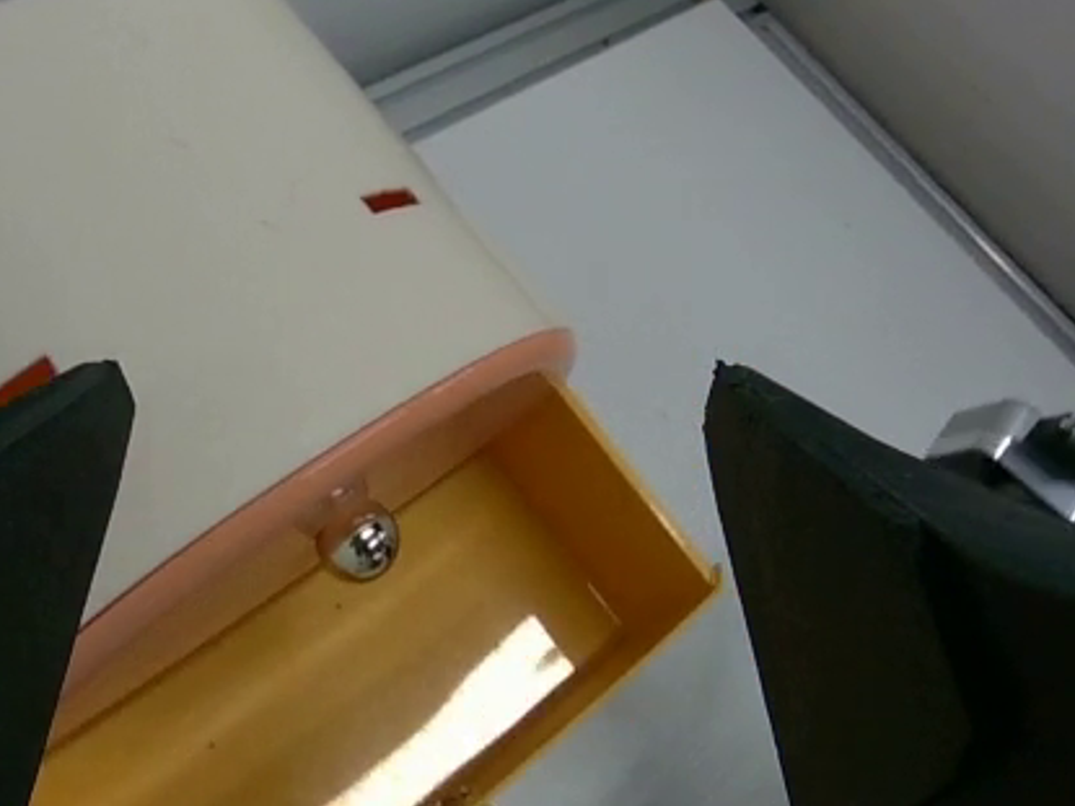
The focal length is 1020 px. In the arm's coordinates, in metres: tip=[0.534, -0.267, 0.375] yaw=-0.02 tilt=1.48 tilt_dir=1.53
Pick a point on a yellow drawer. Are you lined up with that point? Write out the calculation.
Yellow drawer: pixel (325, 739)
Spot straight below the gripper: (265, 757)
Error right in the picture ≈ 0.025 m
Error up in the picture ≈ 0.007 m
Picture right, in the arm's axes = (cos(yaw), sin(yaw)) = (cos(-0.02), sin(-0.02)) = (1.000, -0.020)
Picture up, in the arm's axes = (-sin(yaw), cos(yaw)) = (0.020, 1.000)
Move = error right × picture right + error up × picture up = 0.025 × (1.000, -0.020) + 0.007 × (0.020, 1.000) = (0.025, 0.007) m
New position = tip + move = (0.534, -0.267) + (0.025, 0.007) = (0.559, -0.260) m
Length of the move = √(0.025² + 0.007²) = 0.026 m
Lined up (within 0.02 m)? 0.026 ≥ 0.02, so no
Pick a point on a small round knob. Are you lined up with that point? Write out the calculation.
Small round knob: pixel (358, 548)
Spot straight below the gripper: (265, 757)
Error right in the picture ≈ 0.012 m
Error up in the picture ≈ 0.023 m
Picture right, in the arm's axes = (cos(yaw), sin(yaw)) = (cos(-0.02), sin(-0.02)) = (1.000, -0.020)
Picture up, in the arm's axes = (-sin(yaw), cos(yaw)) = (0.020, 1.000)
Move = error right × picture right + error up × picture up = 0.012 × (1.000, -0.020) + 0.023 × (0.020, 1.000) = (0.012, 0.023) m
New position = tip + move = (0.534, -0.267) + (0.012, 0.023) = (0.546, -0.244) m
Length of the move = √(0.012² + 0.023²) = 0.026 m
Lined up (within 0.02 m)? 0.026 ≥ 0.02, so no
